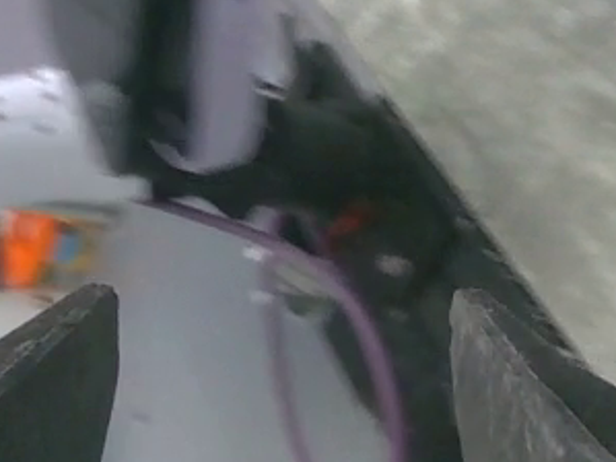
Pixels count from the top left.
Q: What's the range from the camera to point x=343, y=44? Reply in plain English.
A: Close to 0.571 metres.
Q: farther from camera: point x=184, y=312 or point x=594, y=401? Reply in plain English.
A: point x=184, y=312
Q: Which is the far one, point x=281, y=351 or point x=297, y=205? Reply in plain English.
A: The farther one is point x=281, y=351.
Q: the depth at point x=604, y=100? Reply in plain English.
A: Around 0.393 metres.
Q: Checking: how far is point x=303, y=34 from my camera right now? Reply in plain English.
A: Depth: 0.615 metres.
